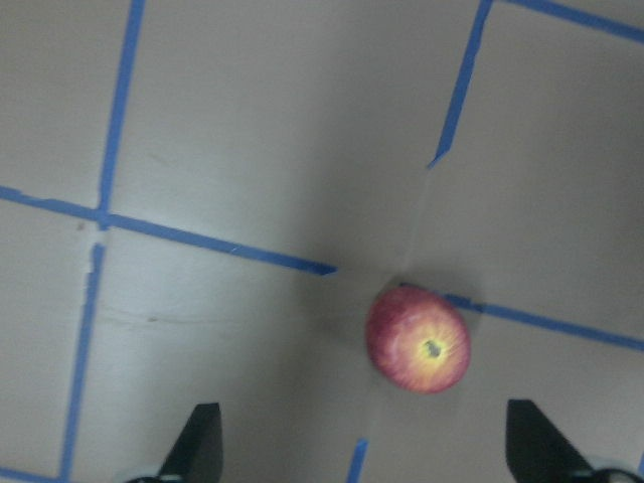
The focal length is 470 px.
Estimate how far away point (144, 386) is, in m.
0.384
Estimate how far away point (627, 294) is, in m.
0.378
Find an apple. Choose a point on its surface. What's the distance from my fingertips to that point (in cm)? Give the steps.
Where the fingertips would meet: pixel (360, 410), depth ≈ 16.0 cm
Apple: pixel (417, 332), depth ≈ 31.8 cm
Forward = object depth − fingertip depth = 31.8 − 16.0 = 15.8 cm
Right of the fingertips ≈ 5.0 cm
Down from the fingertips ≈ 0.3 cm
Total distance = √(forward² + right² + down²) = √(15.8² + 5.0² + 0.3²) = 16.6 cm
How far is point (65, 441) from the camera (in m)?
0.390
